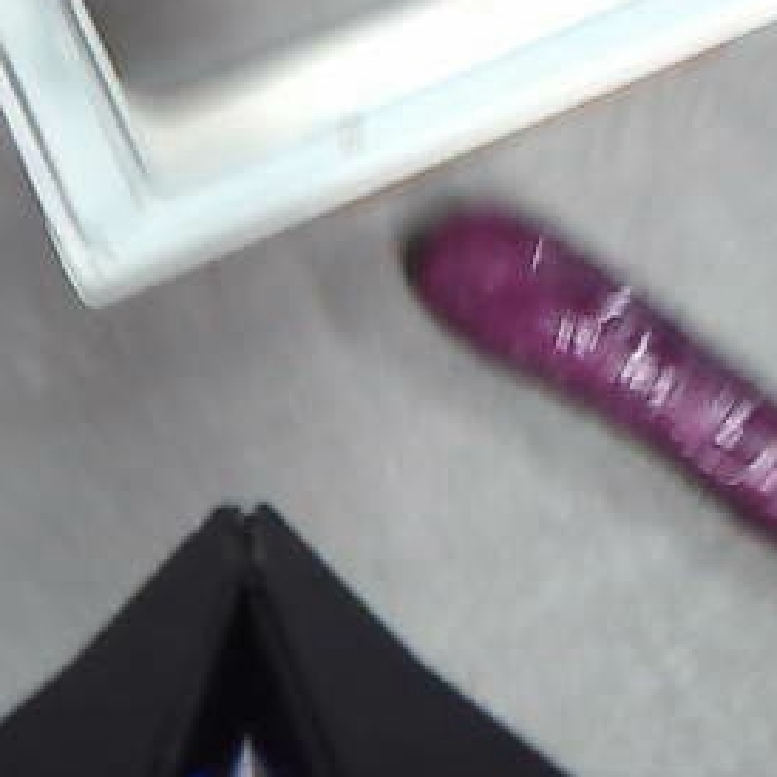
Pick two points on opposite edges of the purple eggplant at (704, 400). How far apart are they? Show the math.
Physical span: about 2.9 cm
Opposite edges: (667, 455), (728, 366)
Apparent span = sqrt((728 - 667)^2 + (455 - 366)^2) = 108 px
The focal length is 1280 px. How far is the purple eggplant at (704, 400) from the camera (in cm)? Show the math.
Depth = focal length * physical span / apparent span = 1280 * 2.9 / 108 = 34.4 cm
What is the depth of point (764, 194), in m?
0.393
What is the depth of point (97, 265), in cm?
34.0
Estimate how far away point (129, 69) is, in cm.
41.0
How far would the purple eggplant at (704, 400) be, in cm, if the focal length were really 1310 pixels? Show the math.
Depth = focal length * physical span / apparent span = 1310 * 2.9 / 108 = 35.2 cm
